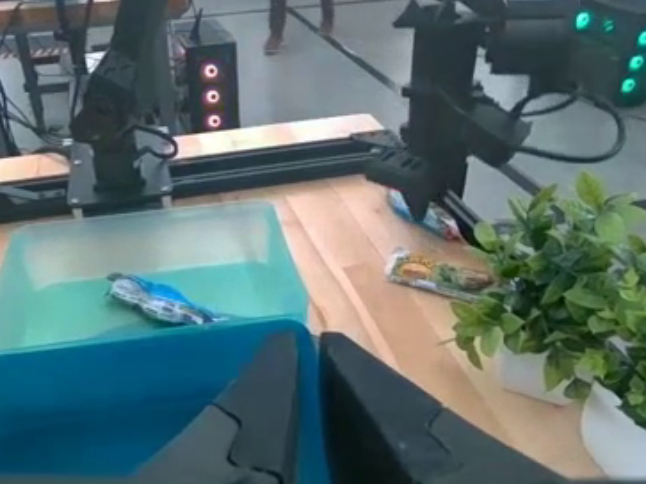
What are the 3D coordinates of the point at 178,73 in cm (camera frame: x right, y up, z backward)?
(-68.8, 79.7, -268.2)

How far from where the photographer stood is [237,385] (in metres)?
0.079

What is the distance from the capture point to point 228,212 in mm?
589

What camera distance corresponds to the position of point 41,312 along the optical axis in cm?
52.4

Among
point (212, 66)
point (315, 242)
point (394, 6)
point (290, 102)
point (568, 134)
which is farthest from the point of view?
point (394, 6)

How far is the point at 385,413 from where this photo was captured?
0.238 feet

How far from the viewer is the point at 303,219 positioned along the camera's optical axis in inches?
26.80

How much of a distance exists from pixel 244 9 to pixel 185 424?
5.245m

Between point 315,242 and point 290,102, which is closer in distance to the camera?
point 315,242

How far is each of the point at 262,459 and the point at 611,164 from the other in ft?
10.034

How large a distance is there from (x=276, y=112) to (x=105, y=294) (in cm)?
276.8

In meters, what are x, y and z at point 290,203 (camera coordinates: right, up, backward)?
(-0.042, 0.047, -0.712)

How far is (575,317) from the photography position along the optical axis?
0.393 meters

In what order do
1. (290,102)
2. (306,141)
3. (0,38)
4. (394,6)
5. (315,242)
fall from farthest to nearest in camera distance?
1. (394,6)
2. (290,102)
3. (0,38)
4. (306,141)
5. (315,242)

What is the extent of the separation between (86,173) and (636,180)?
257.5cm

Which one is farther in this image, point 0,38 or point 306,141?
point 0,38

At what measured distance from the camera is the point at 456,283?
1.837ft

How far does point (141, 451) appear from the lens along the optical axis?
403 mm

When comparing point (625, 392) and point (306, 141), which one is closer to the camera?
point (625, 392)

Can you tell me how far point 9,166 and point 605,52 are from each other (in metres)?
3.385

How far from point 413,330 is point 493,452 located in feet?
1.547

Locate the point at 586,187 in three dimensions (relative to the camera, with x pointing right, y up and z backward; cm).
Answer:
(16.5, 3.4, -38.7)

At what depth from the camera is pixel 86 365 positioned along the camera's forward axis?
40.1 centimetres
